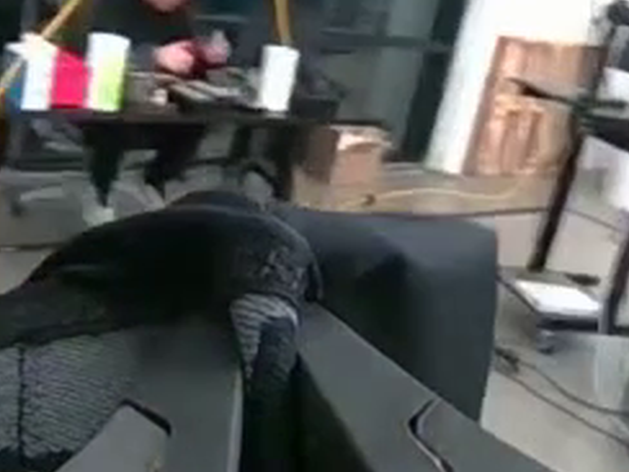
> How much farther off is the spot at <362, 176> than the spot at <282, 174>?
1.07 m
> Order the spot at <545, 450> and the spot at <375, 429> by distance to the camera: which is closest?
the spot at <375, 429>
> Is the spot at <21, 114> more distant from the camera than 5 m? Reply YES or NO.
NO
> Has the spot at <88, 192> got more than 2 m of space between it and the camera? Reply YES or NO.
YES
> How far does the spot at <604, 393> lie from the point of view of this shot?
3.27 m
